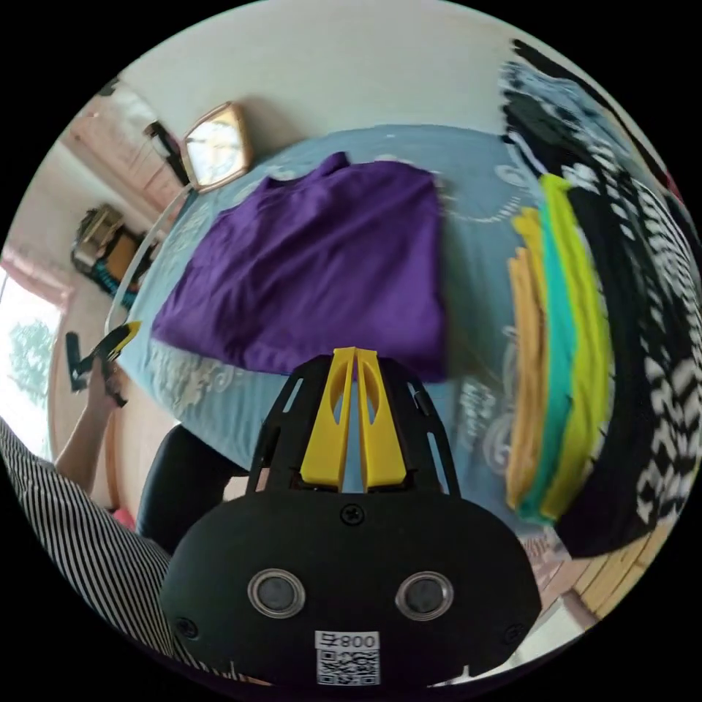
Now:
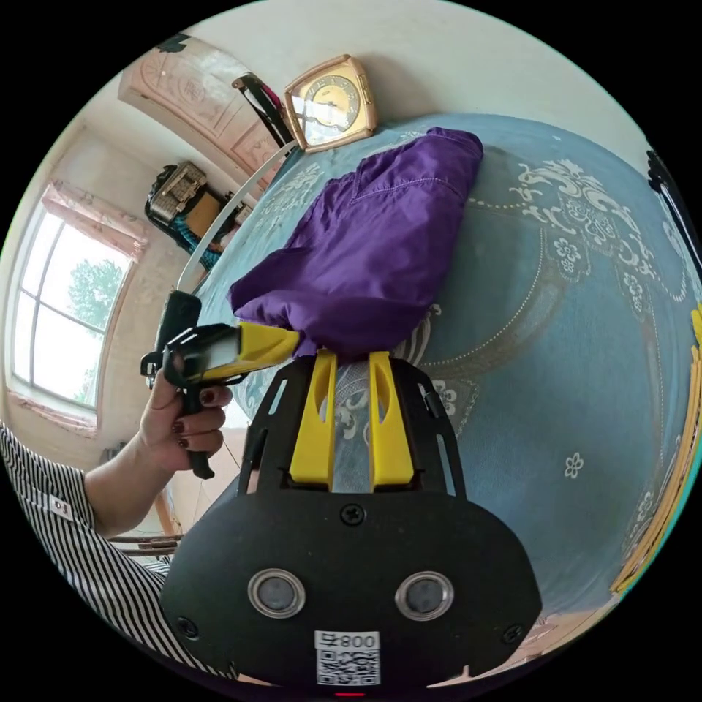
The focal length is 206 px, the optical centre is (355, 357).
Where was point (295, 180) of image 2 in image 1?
[190, 221]
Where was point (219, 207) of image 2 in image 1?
[135, 247]
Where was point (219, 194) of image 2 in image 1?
[135, 234]
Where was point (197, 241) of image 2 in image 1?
[117, 284]
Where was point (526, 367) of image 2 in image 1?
[293, 315]
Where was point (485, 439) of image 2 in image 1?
[271, 365]
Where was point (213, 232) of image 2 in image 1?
[132, 271]
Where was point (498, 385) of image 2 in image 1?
[277, 331]
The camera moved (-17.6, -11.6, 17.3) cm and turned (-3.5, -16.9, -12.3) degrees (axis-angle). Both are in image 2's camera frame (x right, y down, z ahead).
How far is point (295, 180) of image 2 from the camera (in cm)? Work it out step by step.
Same point in image 1: (190, 221)
Lens distortion: too large to triangulate
Depth ~ 65.9 cm
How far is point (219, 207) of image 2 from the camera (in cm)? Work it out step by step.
Same point in image 1: (135, 247)
Lens distortion: too large to triangulate
Depth ~ 170.5 cm
